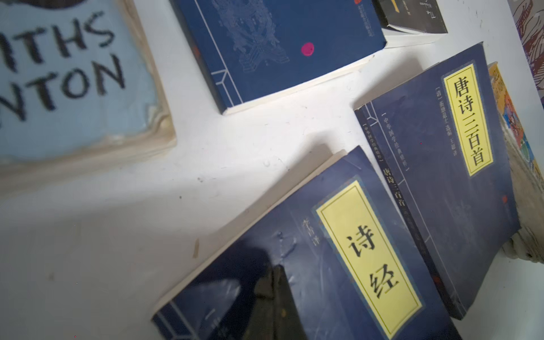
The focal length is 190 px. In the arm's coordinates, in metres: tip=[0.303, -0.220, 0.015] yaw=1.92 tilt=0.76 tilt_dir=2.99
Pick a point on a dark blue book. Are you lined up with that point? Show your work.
Dark blue book: pixel (431, 125)
Where the gripper would land if lowered straight down: (260, 267)
Error right in the image ≈ 0.152 m
Error up in the image ≈ 0.096 m
Image right, in the arm's axes = (cos(yaw), sin(yaw)) = (cos(1.92), sin(1.92)) = (-0.342, 0.940)
Image up, in the arm's axes = (-sin(yaw), cos(yaw)) = (-0.940, -0.342)
Move = error right × image right + error up × image up = 0.152 × (-0.342, 0.940) + 0.096 × (-0.940, -0.342) = (-0.142, 0.110) m
Goal = tip + move = (0.303, -0.220) + (-0.142, 0.110) = (0.161, -0.110) m
Distance to move = √((-0.142)² + 0.110²) = 0.180 m
Lined up (within 0.02 m)? 0.180 ≥ 0.02, so no
